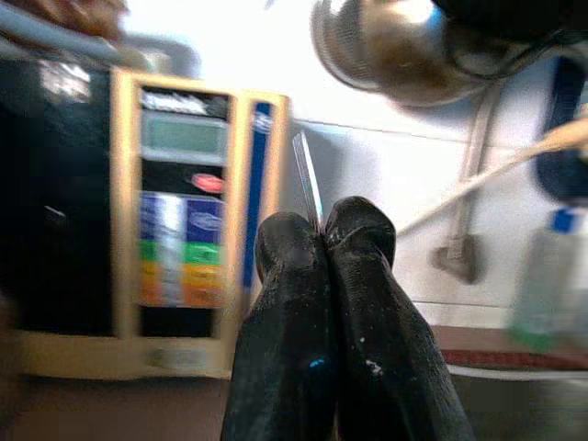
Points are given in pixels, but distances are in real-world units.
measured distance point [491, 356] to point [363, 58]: 16.3 inches
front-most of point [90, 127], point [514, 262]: point [90, 127]
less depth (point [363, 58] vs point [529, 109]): point [363, 58]
